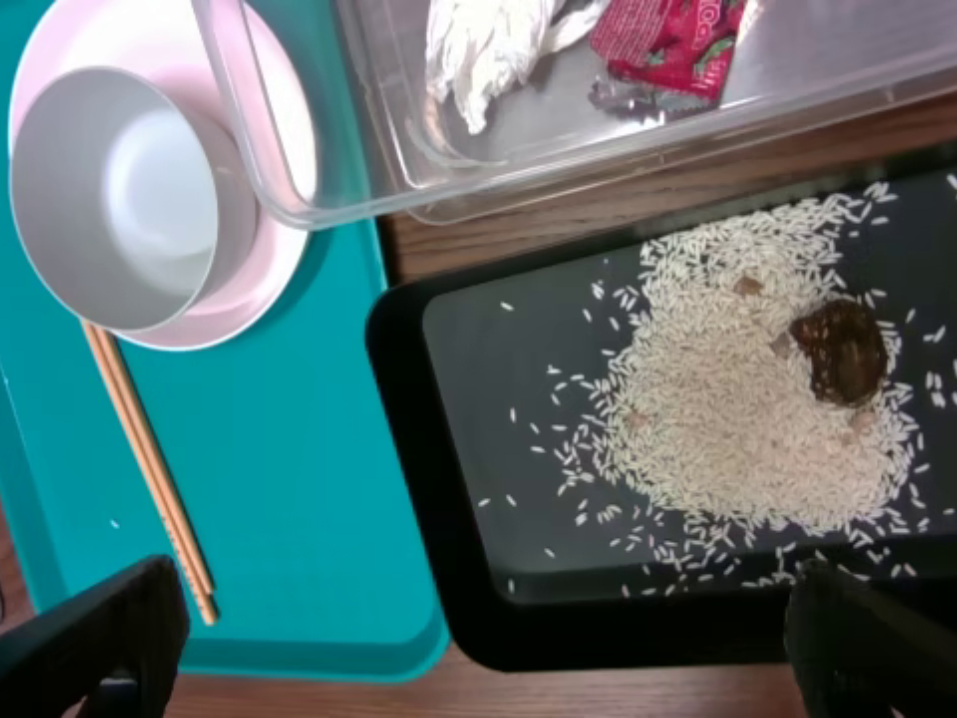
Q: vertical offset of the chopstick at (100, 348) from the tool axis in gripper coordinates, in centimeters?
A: 8.1 centimeters down
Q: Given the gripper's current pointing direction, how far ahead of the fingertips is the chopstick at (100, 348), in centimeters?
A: 27.1 centimeters
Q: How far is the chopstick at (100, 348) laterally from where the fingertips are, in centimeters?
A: 22.6 centimeters left
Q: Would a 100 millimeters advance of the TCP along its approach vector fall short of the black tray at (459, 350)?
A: Yes
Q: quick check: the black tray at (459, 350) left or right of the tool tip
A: Left
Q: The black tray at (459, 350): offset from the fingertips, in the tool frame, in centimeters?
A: 1.3 centimeters left / 5.7 centimeters down / 21.6 centimeters forward
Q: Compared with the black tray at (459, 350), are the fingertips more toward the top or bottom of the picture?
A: Bottom
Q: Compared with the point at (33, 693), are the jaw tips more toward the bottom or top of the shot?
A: Top
